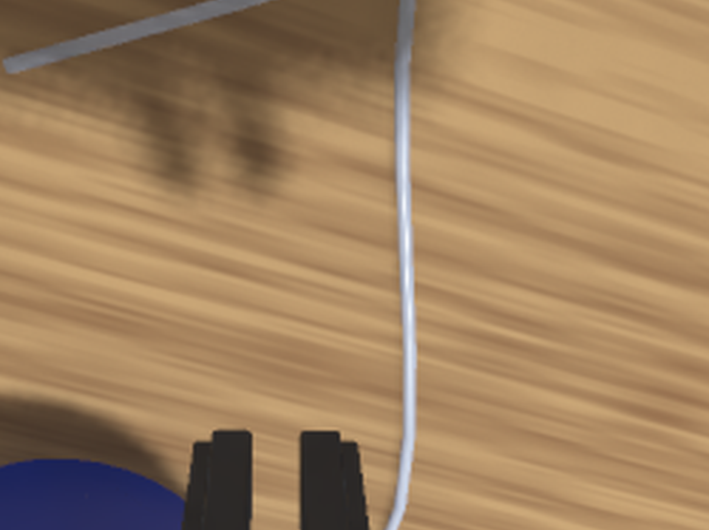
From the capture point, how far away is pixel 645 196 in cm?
20.0

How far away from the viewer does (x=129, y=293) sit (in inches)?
7.77

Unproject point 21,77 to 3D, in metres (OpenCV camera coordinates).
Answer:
(-0.072, -0.040, 0.173)

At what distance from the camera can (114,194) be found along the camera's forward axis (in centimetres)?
18.6

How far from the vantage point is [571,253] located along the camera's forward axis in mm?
204

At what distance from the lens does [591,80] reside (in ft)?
0.611

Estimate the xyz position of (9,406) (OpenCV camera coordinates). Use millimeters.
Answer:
(-90, 37, 208)

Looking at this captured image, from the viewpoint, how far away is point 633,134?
0.193 m

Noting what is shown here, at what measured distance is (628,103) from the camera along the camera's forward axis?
0.189m

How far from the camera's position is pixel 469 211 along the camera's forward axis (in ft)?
0.646

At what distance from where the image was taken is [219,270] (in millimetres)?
197
